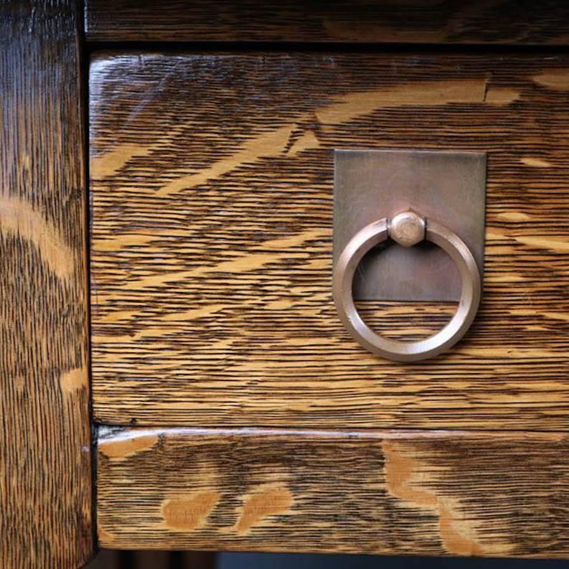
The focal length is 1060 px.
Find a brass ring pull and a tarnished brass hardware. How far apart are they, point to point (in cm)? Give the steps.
Brass ring pull: pixel (407, 237), depth ≈ 28.5 cm
Tarnished brass hardware: pixel (398, 194), depth ≈ 29.2 cm
Offset in the image plane ≈ 1.2 cm
Depth offset = 29.2 - 28.5 = 0.7 cm
Straight-line distance = √(offset in the image plane² + depth offset²) = √(1.2² + 0.7²) = 1.4 cm
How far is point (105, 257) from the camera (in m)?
0.30
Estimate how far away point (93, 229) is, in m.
0.30
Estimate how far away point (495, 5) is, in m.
0.28
